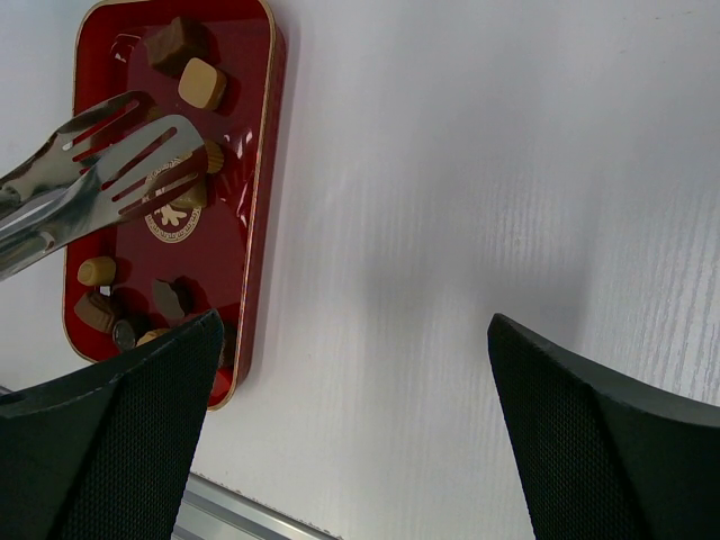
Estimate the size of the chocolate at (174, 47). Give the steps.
True size ≈ 4.0 cm
Endpoints: (151, 64), (204, 27)
Size in pixels = sqrt((204 - 151)^2 + (64 - 27)^2) = 65 px
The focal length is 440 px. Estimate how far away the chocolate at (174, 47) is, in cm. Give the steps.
Distance from the camera = focal length * true size / size in pixels = 440 * 4.0 / 65 = 27.1 cm
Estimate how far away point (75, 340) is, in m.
0.314
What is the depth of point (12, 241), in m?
0.186
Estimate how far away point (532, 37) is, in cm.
18.8
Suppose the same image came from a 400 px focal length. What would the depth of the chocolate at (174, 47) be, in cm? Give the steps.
Distance from the camera = focal length * true size / size in pixels = 400 * 4.0 / 65 = 24.6 cm
